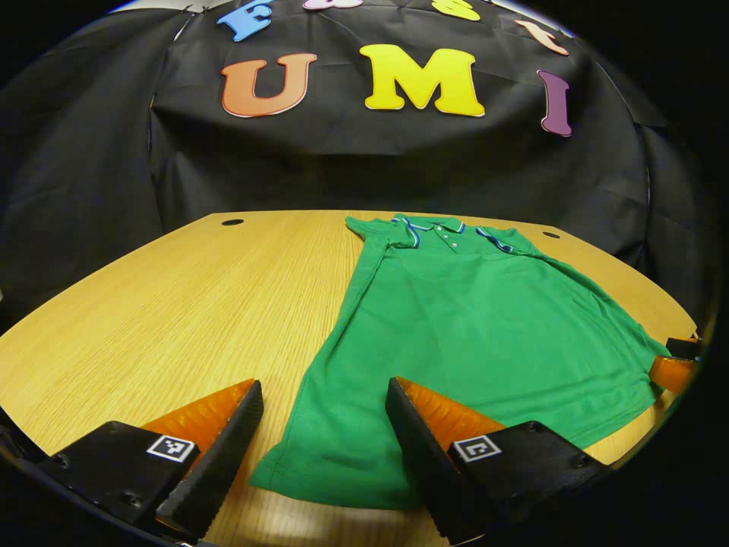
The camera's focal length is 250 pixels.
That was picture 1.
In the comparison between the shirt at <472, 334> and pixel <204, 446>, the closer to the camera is pixel <204, 446>.
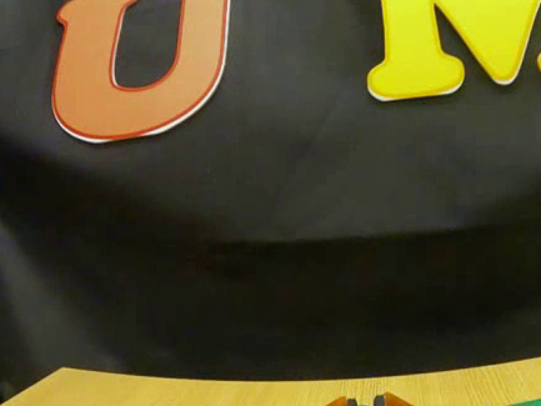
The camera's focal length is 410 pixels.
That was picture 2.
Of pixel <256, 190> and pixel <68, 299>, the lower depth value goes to pixel <256, 190>.
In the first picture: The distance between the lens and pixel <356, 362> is 16.0 centimetres.
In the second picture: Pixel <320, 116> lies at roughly 39.7 centimetres from the camera.
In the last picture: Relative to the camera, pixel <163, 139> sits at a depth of 44.3 centimetres.
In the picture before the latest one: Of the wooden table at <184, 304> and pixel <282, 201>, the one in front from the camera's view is the wooden table at <184, 304>.
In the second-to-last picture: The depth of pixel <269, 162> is 56.1 centimetres.
